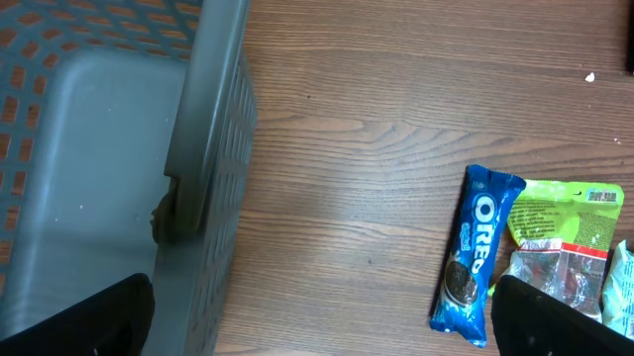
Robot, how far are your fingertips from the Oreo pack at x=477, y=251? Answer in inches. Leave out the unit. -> 12.6
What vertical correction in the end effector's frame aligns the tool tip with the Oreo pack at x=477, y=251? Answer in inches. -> 6.2 down
